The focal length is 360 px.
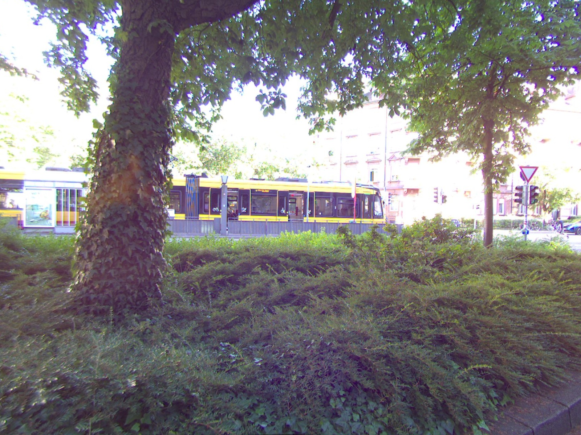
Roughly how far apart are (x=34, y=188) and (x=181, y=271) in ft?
52.3

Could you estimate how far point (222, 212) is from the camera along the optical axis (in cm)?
1942

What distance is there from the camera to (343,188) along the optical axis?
2347cm

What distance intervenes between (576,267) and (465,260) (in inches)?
57.0

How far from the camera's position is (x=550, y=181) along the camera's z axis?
141ft

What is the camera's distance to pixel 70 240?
3.25 meters

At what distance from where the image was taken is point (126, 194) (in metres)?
3.31

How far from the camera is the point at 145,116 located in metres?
3.42

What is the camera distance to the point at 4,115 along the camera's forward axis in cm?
3191

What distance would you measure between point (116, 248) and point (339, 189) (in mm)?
20779

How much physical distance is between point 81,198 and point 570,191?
52001 mm

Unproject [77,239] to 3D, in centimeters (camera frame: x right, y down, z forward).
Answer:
(-192, 19, 319)

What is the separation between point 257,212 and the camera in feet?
72.2

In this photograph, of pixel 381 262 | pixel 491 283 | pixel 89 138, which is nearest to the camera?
pixel 89 138

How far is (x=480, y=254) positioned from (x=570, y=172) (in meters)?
47.5

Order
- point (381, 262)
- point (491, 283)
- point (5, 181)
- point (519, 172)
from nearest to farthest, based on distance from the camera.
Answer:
point (491, 283)
point (381, 262)
point (519, 172)
point (5, 181)

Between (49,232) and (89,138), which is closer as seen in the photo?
(89,138)

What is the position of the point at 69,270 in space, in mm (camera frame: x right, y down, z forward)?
(-2049, 479, 3279)

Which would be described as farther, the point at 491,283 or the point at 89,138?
the point at 491,283

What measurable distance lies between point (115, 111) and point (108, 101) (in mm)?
117

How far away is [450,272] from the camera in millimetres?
5338

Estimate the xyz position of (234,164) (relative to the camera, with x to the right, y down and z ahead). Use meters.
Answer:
(-6.21, -5.54, 39.06)

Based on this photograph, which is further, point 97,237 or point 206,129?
point 206,129
